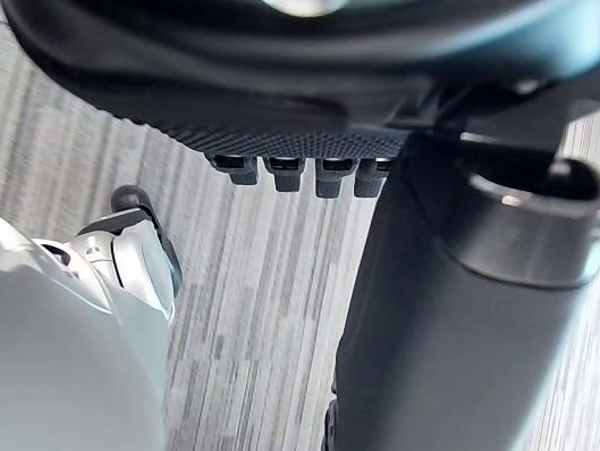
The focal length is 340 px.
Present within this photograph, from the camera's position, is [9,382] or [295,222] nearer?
[9,382]

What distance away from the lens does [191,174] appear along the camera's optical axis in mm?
611

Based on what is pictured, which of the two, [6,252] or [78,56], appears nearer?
[78,56]

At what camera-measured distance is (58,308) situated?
142mm

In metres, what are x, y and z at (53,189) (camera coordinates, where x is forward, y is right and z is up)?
(0.520, -0.365, 0.054)

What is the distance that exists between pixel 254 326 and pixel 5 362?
1.979 feet

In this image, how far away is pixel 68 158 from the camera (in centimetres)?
52.6

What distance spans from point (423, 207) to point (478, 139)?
0.012m

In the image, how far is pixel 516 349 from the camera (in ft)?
0.144

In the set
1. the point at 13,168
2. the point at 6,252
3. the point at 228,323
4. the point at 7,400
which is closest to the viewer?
the point at 7,400

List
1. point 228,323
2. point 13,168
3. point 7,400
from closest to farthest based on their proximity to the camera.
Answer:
point 7,400, point 13,168, point 228,323

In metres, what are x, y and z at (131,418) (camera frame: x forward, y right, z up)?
(0.163, -0.080, -0.092)

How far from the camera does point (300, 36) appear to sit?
0.142ft

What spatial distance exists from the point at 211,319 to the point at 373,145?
0.636 metres

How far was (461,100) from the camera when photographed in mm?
47

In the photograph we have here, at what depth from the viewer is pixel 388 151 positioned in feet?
0.239

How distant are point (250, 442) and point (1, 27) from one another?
2.676 feet

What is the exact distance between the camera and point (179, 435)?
2.071 ft

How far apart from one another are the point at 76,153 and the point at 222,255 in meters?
0.279

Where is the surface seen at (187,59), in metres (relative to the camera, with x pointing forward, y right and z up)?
(0.046, -0.015, 0.022)

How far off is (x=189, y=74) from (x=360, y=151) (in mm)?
41

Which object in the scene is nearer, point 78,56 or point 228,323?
point 78,56

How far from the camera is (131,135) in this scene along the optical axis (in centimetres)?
56.3
